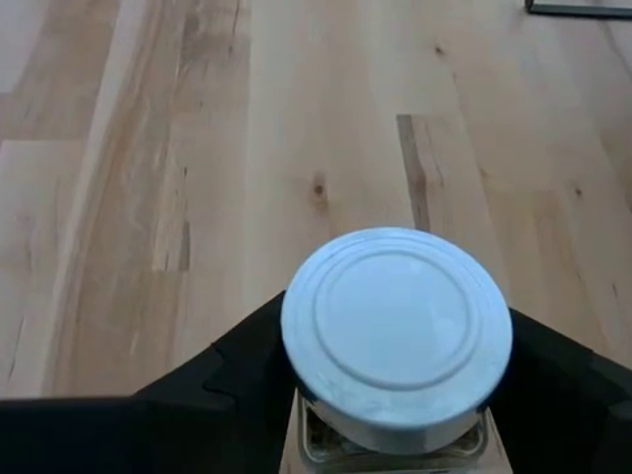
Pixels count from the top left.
Q: Teleop here, how wide is the white lid at (395,320) so I can set the jaws (centimeters)? Just the number.
A: 4.3
Q: Where along the depth axis is the white lid at (395,320), counting from the camera (centimeters)? Just the number.
A: 8.1
